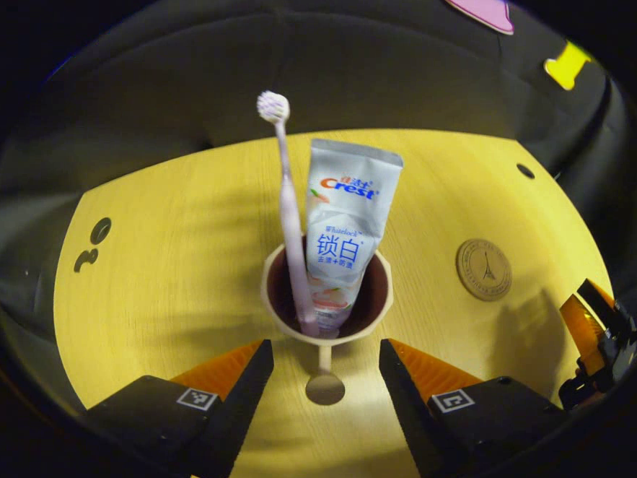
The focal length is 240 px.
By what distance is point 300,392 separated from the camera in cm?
16.0

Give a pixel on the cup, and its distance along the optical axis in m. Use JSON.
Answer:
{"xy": [280, 316], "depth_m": 0.118}

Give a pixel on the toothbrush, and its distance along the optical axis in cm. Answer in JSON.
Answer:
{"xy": [288, 208], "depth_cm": 11.9}

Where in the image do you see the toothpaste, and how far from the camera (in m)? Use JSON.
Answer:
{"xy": [348, 215], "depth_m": 0.111}

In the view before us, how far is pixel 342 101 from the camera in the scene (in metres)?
0.267

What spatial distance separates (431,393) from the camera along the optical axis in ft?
0.225

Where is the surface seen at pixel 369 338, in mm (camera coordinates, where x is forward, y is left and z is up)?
(190, -46, -103)

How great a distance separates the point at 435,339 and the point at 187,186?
0.367 m

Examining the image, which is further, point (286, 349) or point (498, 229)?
point (498, 229)

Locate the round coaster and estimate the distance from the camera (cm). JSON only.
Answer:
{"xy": [483, 269], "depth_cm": 22.4}

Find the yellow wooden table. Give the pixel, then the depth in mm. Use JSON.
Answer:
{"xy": [171, 280], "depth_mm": 208}

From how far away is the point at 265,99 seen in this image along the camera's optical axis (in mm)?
99

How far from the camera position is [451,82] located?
0.230 meters

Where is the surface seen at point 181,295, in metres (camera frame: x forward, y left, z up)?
(0.200, 0.141, -0.065)

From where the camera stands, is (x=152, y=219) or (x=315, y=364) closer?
(x=315, y=364)

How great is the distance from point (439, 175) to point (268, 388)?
0.373 m

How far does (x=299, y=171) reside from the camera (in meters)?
0.297

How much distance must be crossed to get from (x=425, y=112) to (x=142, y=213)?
0.475 m

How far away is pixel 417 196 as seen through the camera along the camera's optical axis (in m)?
0.276

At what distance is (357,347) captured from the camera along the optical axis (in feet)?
0.607

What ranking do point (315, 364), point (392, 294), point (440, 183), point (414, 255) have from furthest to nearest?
1. point (440, 183)
2. point (414, 255)
3. point (315, 364)
4. point (392, 294)

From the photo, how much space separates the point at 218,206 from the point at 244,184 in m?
0.046
